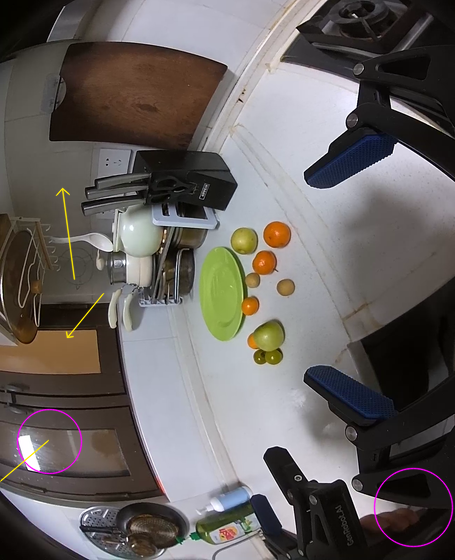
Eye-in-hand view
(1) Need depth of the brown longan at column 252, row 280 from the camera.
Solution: 39.4 cm
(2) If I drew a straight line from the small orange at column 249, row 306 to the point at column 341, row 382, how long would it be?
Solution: 31.0 cm
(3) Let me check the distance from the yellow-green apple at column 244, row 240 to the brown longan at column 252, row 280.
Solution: 7.3 cm
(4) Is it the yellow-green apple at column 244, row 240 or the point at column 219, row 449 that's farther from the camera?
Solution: the point at column 219, row 449
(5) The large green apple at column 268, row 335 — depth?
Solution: 32.8 cm
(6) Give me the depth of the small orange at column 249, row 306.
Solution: 39.5 cm
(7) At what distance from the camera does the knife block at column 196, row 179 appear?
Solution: 42.6 cm
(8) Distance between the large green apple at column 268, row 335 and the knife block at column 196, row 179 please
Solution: 34.6 cm
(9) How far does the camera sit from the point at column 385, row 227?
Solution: 20.2 cm
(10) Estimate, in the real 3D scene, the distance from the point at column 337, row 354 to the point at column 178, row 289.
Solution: 49.0 cm
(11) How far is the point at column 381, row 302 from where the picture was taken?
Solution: 20.9 cm
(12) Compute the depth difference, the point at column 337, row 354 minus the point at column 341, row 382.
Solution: 17.0 cm
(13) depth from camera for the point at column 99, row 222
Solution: 60.2 cm
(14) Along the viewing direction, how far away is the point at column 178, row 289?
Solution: 62.6 cm
